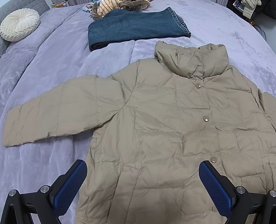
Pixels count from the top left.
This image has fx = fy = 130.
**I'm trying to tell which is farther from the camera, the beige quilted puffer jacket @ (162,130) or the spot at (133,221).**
beige quilted puffer jacket @ (162,130)

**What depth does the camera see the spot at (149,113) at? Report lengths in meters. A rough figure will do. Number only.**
0.31

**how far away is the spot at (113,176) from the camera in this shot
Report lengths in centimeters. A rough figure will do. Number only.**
24

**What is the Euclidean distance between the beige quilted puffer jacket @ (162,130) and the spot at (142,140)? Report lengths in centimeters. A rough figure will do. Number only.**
5

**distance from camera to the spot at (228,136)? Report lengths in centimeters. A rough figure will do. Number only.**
26

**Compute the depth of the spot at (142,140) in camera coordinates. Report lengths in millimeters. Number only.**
272

